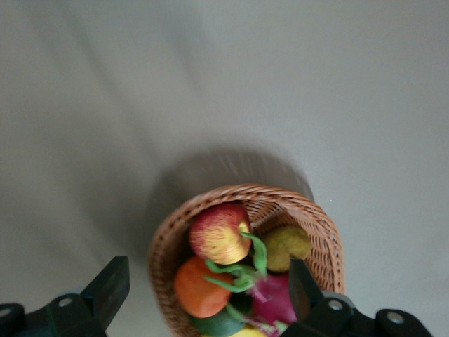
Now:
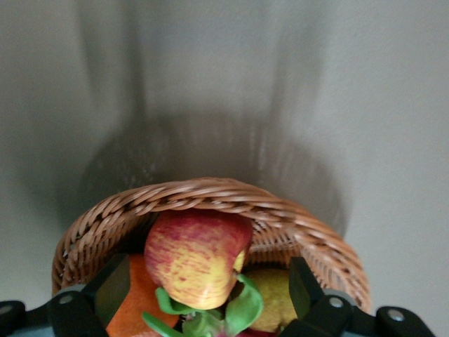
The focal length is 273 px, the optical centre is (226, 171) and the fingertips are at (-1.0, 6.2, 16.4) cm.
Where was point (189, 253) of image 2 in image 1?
[210, 232]
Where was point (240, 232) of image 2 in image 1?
[233, 211]
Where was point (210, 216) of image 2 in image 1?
[213, 210]
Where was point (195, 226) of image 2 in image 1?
[208, 218]
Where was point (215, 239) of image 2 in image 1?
[220, 220]
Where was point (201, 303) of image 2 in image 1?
[229, 256]
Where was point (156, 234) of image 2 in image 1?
[191, 233]
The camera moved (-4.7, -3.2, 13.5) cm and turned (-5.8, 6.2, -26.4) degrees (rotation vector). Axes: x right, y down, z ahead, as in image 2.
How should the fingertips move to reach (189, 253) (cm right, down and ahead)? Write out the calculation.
Same point in image 1: (210, 232)
Lens distortion: small
Corrected for the turn = (210, 232) rotated by (5.8, -6.2, 26.4) degrees = (162, 185)
Shift in y = 185 − 253 = -68 px
Pixels from centre = 185 − 171 = 14 px
Depth = (focal length × move down − pixels from centre × move ahead) / shift = (273 × (-3.2) − 14 × 13.5) / (-68) = (-873.6 − 189) / (-68) = -1062.6 / (-68) = 15.6 cm
Right of the camera = (x − centre x) × depth / focal length = (189 − 226) × 15.6 / 273 = -2.1 cm
Down from the camera = (y − centre y) × depth / focal length = (253 − 171) × 15.6 / 273 = 4.7 cm
Offset = (right, down, depth) − fingertips = (-2.1, 4.7, 15.6) − (-1.0, 6.2, 16.4) = (-1.1, -1.5, -0.8) cm
Between the fingers? maybe
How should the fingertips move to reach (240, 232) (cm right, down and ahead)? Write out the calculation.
Same point in image 1: (233, 211)
Lens distortion: small
Corrected for the turn = (233, 211) rotated by (5.8, -6.2, 26.4) degrees = (192, 176)
Shift in y = 176 − 232 = -56 px
Pixels from centre = 176 − 171 = 5 px
Depth = (focal length × move down − pixels from centre × move ahead) / shift = (273 × (-3.2) − 5 × 13.5) / (-56) = (-873.6 − 67.5) / (-56) = -941.1 / (-56) = 16.8 cm
Right of the camera = (x − centre x) × depth / focal length = (240 − 226) × 16.8 / 273 = 0.9 cm
Down from the camera = (y − centre y) × depth / focal length = (232 − 171) × 16.8 / 273 = 3.8 cm
Offset = (right, down, depth) − fingertips = (0.9, 3.8, 16.8) − (-1.0, 6.2, 16.4) = (1.9, -2.4, 0.4) cm
Between the fingers? no
